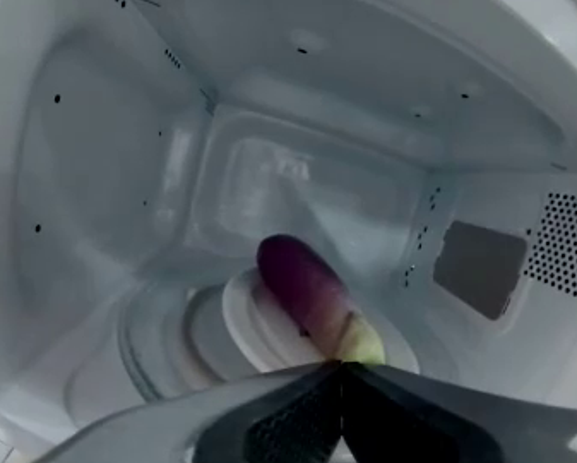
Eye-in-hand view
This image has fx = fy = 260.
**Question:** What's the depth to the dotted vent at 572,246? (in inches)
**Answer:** Depth: 4.0in.

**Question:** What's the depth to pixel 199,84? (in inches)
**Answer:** Depth: 9.2in.

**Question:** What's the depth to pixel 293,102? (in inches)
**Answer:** Depth: 10.0in.

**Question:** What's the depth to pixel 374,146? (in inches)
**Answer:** Depth: 11.6in.

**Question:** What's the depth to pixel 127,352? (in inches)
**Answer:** Depth: 4.7in.

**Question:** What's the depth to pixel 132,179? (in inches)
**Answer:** Depth: 8.1in.

